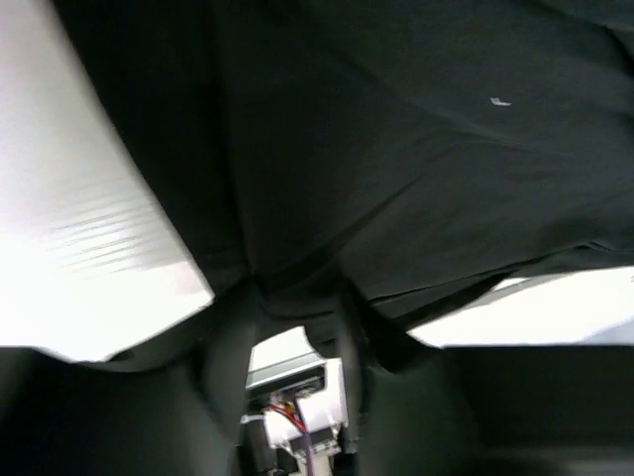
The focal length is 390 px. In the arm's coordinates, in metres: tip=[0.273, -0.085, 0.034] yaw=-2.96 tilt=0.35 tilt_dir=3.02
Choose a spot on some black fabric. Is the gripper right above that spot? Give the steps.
Black fabric: pixel (423, 149)
Where the gripper would land: (297, 279)
Error right in the image ≈ 0.045 m
Error up in the image ≈ 0.048 m
Image right, in the arm's axes = (cos(yaw), sin(yaw)) = (cos(-2.96), sin(-2.96)) = (-0.984, -0.181)
Image up, in the arm's axes = (-sin(yaw), cos(yaw)) = (0.181, -0.984)
Move = error right * image right + error up * image up = 0.045 * (-0.984, -0.181) + 0.048 * (0.181, -0.984) = (-0.036, -0.055) m
Target = tip + move = (0.273, -0.085) + (-0.036, -0.055) = (0.237, -0.140) m
Length of the move = sqrt((-0.036)^2 + (-0.055)^2) = 0.066 m
Lined up (within 0.02 m)? 0.066 >= 0.02, so no
